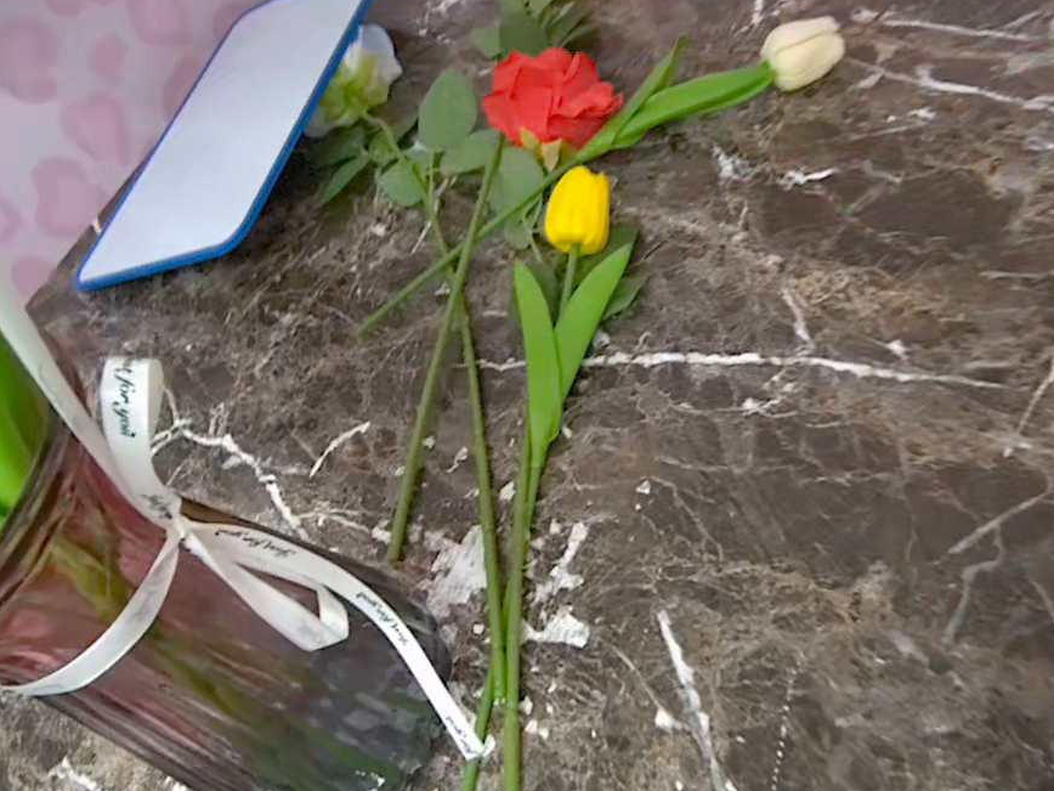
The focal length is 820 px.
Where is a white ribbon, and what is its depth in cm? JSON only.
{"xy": [134, 423], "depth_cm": 20.1}
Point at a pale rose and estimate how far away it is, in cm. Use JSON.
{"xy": [363, 69], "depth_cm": 60.1}
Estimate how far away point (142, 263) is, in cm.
57.3
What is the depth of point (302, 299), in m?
0.54
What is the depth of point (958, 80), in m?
0.45
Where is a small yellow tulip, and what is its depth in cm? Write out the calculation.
Pixel: (576, 210)
Endpoints: (576, 167), (576, 259)
Apparent size = 259 - 167 = 92 px
Actual size ≈ 4.9 cm
Depth = focal length * actual size / apparent size = 820 * 4.9 / 92 = 43.7 cm
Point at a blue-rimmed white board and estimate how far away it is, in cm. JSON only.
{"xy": [242, 122], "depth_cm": 61.4}
